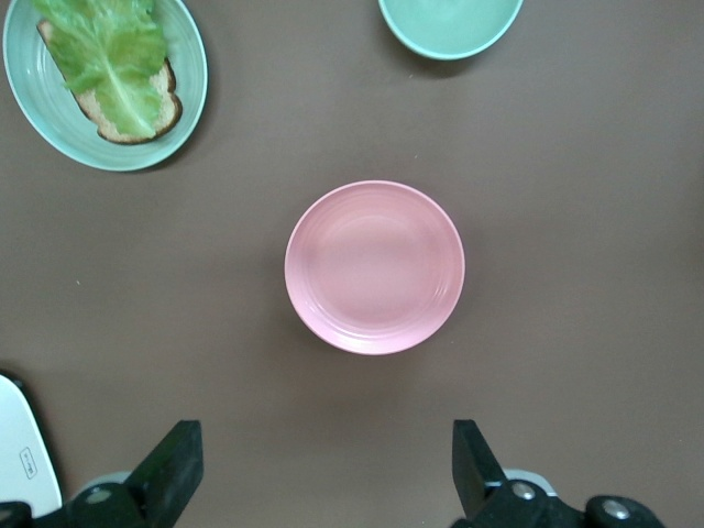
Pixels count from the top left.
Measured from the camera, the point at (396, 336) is 498 millimeters away.
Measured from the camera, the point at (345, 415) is 541 millimeters away.
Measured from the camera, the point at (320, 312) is 498 millimeters away.
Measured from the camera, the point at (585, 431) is 544 millimeters away.
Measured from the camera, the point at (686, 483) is 561 millimeters away.
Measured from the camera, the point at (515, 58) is 440 millimeters away.
